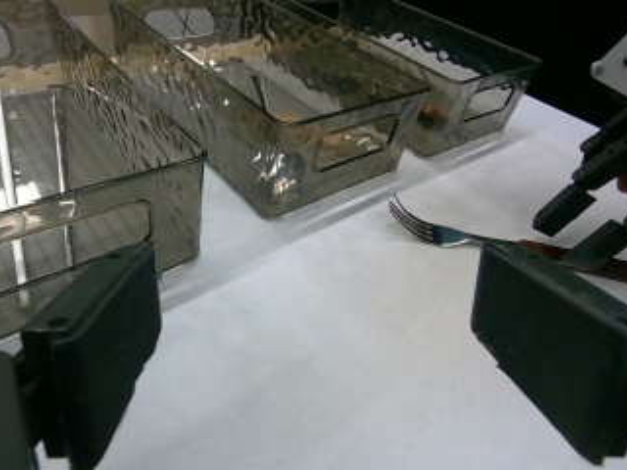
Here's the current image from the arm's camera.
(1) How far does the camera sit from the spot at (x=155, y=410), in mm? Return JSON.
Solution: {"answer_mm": 188}
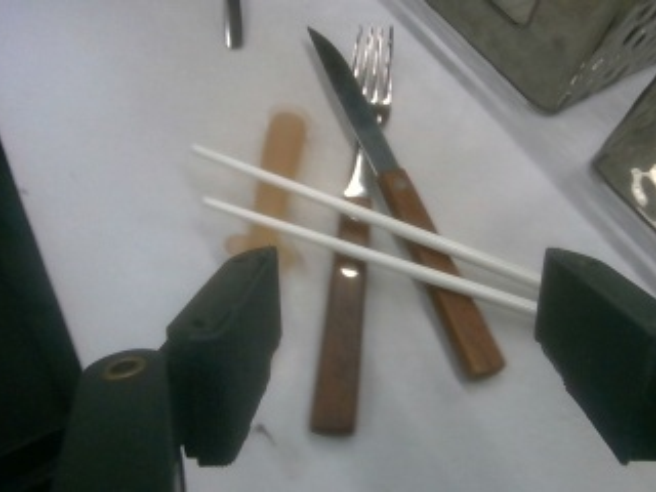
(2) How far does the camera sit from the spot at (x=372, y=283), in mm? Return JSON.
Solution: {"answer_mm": 188}
